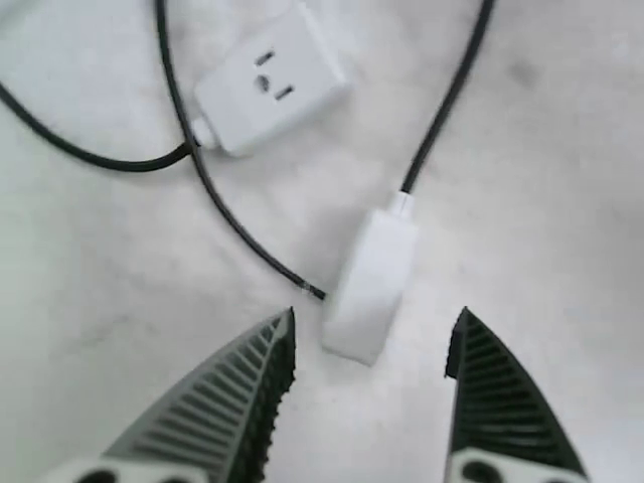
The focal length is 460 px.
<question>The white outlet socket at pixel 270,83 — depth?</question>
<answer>12.8 cm</answer>
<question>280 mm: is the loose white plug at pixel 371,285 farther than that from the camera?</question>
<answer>no</answer>
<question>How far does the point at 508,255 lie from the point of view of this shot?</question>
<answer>14.5 cm</answer>
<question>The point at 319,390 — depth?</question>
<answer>16.9 cm</answer>
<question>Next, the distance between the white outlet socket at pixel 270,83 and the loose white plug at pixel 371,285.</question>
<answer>7.1 cm</answer>
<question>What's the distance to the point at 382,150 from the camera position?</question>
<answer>14.3 cm</answer>
